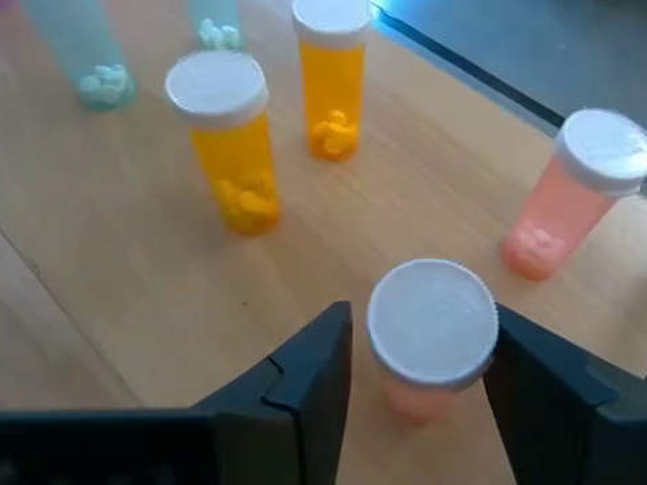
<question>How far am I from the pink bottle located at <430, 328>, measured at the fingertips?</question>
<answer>About 22 millimeters.</answer>
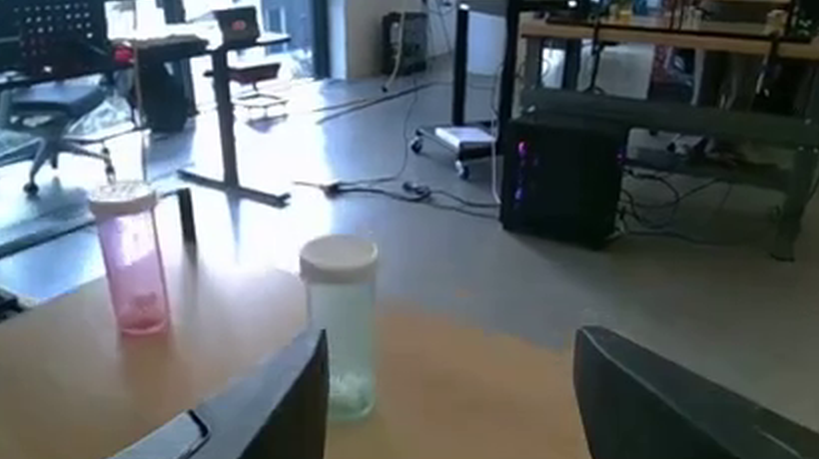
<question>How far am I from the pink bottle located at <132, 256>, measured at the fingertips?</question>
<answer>About 202 millimeters.</answer>
